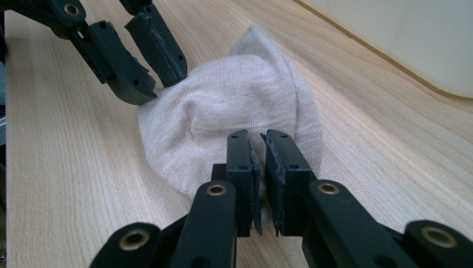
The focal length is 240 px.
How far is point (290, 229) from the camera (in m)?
0.07
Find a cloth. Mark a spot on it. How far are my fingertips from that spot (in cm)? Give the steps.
Where the fingertips would meet: at (255, 148), depth ~ 11.2 cm
Cloth: at (245, 92), depth ~ 10.1 cm
Ahead = object depth - fingertip depth = 10.1 - 11.2 = -1.1 cm
Right of the fingertips ~ -0.5 cm
Down from the fingertips ~ -2.4 cm
Distance = sqrt(ahead**2 + right**2 + down**2) = sqrt((-1.1)**2 + (-0.5)**2 + (-2.4)**2) = 2.7 cm
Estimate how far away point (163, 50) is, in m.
0.13
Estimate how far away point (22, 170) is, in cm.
14.1
